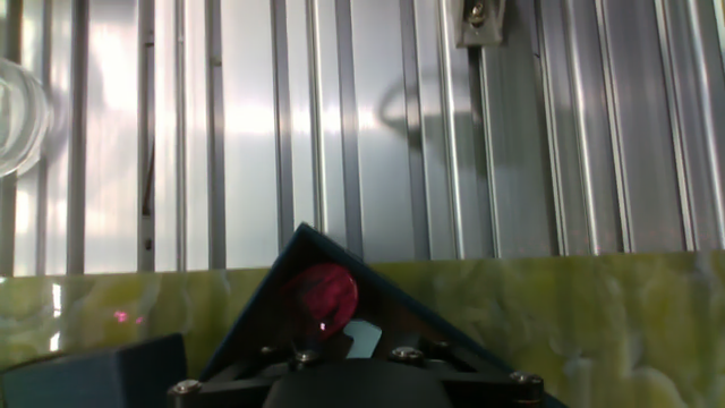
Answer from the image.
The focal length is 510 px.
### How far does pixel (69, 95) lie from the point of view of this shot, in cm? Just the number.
30.6

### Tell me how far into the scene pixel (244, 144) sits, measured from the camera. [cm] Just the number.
30.6

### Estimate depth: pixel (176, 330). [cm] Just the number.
28.8

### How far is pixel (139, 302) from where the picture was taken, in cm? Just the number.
29.0

